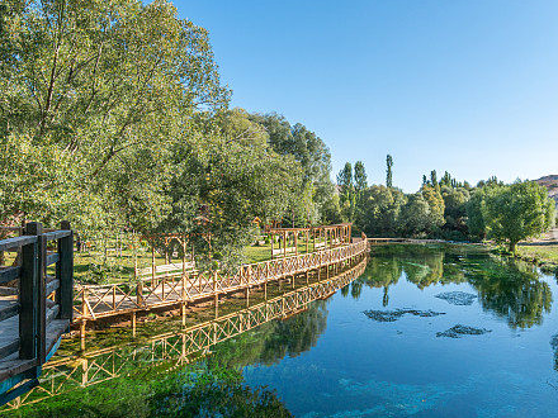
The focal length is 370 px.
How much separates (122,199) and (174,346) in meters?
6.21

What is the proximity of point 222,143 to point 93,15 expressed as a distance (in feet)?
21.6

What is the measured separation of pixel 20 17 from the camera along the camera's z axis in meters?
12.9

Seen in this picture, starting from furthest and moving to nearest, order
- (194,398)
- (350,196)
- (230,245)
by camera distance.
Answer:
1. (350,196)
2. (230,245)
3. (194,398)

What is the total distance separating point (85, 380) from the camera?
1227cm

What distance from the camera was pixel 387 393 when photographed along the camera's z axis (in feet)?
39.4

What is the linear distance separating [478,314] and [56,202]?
21.3m

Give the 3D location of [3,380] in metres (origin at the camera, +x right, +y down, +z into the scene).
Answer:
(-2.24, 1.44, 3.36)

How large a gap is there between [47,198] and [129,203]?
375cm

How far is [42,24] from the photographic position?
13.6 m

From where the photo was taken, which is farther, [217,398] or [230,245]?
[230,245]

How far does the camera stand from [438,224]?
61031 millimetres

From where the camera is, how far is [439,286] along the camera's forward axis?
28093mm

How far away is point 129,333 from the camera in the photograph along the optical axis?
16.4 metres

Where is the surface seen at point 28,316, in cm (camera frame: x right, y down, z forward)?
(-223, 99, 369)

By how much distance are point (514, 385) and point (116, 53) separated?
19.2m

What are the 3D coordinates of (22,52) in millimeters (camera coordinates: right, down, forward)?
(-8080, -5006, 13421)

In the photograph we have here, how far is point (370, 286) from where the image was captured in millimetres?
29302

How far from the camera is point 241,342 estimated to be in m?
16.9

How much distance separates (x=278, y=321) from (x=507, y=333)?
39.1 ft

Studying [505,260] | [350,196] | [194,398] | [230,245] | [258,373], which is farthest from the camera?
[350,196]

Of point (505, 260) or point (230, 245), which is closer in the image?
point (230, 245)

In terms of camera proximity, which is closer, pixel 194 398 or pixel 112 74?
pixel 194 398
